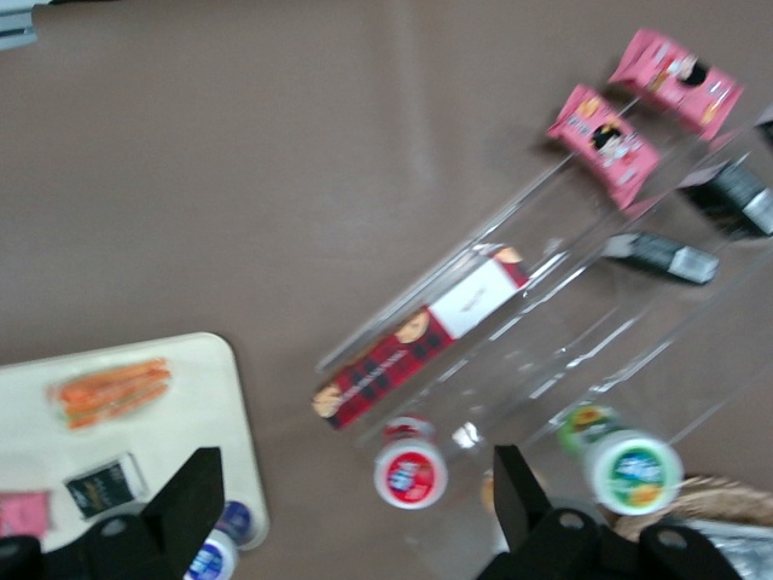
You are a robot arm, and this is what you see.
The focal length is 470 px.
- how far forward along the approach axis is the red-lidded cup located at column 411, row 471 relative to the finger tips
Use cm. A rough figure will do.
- 21 centimetres
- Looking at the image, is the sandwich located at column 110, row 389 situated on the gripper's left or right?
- left
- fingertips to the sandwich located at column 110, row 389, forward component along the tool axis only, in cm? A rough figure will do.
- 33 centimetres
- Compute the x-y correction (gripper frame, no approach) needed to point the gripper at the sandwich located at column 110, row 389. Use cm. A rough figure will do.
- left by 29 centimetres, down by 10 centimetres
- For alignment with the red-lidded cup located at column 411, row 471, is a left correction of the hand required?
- no
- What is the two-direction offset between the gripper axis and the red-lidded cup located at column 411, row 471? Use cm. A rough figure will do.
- right by 2 centimetres, down by 12 centimetres
